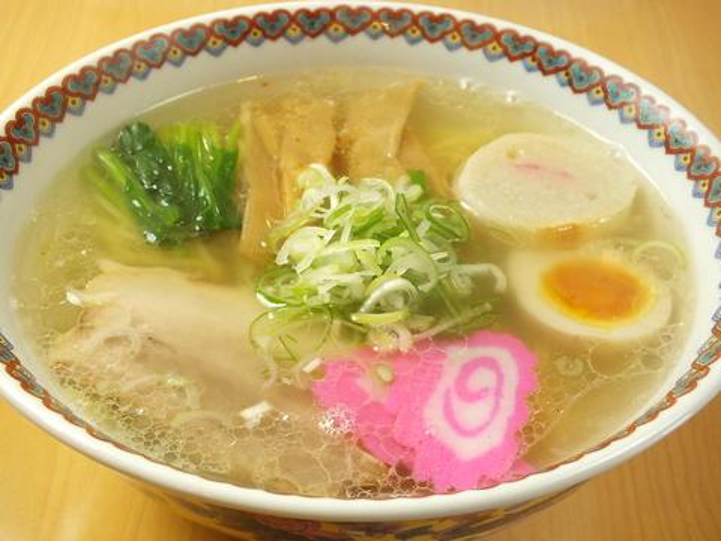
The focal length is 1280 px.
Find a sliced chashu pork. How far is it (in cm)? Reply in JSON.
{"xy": [211, 359], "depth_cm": 33.0}
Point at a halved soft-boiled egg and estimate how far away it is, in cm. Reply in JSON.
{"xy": [589, 293], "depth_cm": 35.0}
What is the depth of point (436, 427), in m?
0.316
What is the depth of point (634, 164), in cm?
39.0
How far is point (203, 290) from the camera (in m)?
0.347
